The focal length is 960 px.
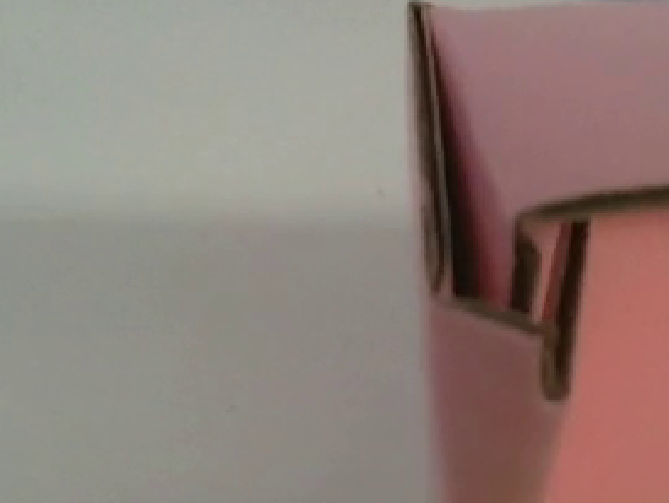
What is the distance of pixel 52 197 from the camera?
1.216 feet

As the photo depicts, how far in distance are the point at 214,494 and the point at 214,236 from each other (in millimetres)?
109

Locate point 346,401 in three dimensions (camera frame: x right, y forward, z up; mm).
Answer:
(5, 331, -52)

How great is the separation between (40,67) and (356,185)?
13.7cm

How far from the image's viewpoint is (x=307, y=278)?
0.37m

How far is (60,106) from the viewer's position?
0.41m

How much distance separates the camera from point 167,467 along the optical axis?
0.30 metres

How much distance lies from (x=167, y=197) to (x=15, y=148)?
59 millimetres

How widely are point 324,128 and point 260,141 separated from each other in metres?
0.03

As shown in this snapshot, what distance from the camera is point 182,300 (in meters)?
0.35

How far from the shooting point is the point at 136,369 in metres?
0.33

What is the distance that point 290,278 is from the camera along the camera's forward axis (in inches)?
14.38

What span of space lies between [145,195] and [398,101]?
13.2 cm

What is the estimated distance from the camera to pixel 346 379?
0.34 metres

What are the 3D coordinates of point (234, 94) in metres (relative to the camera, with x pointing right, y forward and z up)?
(-0.042, 0.432, 0.067)

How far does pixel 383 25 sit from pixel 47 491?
0.965 ft

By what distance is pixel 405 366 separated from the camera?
0.35 meters

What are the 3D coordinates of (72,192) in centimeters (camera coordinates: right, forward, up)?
(-9.5, 37.5, 2.1)
